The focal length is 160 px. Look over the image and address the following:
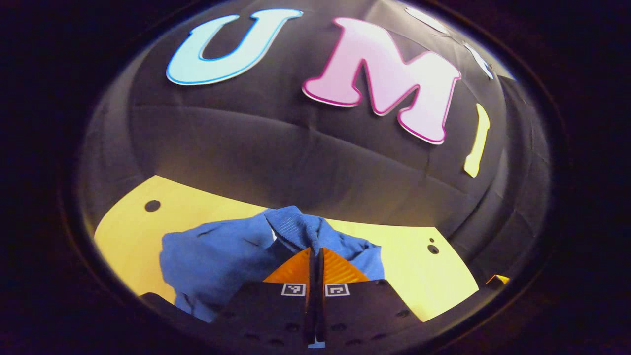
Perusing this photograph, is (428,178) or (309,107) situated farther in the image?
(428,178)

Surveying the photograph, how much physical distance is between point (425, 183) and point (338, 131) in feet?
0.89

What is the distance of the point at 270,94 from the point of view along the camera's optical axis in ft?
0.75

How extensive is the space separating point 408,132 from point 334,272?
12.39 inches

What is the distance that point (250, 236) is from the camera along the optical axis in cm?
29.2

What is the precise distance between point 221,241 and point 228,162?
0.19 meters

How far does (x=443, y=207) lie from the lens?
0.40 m

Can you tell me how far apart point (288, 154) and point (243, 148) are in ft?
0.31

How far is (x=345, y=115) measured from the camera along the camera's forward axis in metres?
0.26

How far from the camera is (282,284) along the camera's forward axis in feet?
0.23

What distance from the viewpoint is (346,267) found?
3.77 inches

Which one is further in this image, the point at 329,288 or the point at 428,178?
the point at 428,178

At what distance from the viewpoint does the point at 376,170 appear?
32.2 cm

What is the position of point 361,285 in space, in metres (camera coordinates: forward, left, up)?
(0.066, -0.026, -0.066)

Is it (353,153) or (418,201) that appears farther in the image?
(418,201)

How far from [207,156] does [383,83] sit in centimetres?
39.8

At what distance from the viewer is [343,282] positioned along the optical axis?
7.6 cm

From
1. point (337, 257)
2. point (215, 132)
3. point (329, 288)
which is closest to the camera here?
point (329, 288)

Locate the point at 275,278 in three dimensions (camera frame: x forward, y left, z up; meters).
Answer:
(0.082, 0.026, -0.073)

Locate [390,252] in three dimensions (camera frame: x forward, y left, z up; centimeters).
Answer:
(34.7, -20.0, -21.6)

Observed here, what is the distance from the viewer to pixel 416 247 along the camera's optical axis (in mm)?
372

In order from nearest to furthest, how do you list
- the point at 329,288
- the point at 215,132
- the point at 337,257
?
the point at 329,288
the point at 337,257
the point at 215,132

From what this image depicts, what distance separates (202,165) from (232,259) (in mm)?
246
